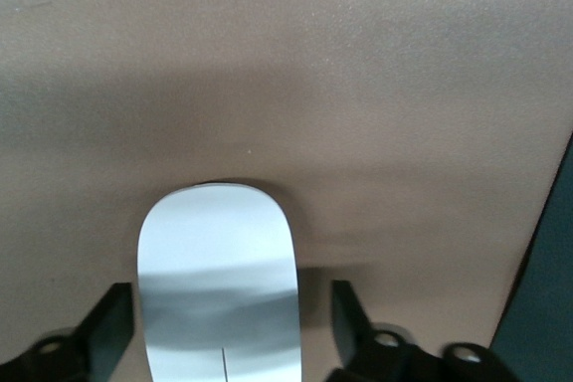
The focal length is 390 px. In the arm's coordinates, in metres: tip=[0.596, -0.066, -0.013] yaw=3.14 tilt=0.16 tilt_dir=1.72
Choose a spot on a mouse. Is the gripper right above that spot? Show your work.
Mouse: at (217, 253)
Where the gripper would land: (233, 293)
Offset right in the image ≈ -0.004 m
Offset up in the image ≈ 0.028 m
Image right, in the arm's axes = (cos(yaw), sin(yaw)) = (cos(3.14), sin(3.14)) = (-1.000, 0.002)
Image up, in the arm's axes = (-sin(yaw), cos(yaw)) = (-0.002, -1.000)
Move = offset right × image right + offset up × image up = -0.004 × (-1.000, 0.002) + 0.028 × (-0.002, -1.000) = (0.004, -0.028) m
New position = tip + move = (0.596, -0.066) + (0.004, -0.028) = (0.600, -0.094) m
Length of the move = √(0.004² + (-0.028)²) = 0.028 m
Lined up (within 0.02 m)? 0.028 ≥ 0.02, so no
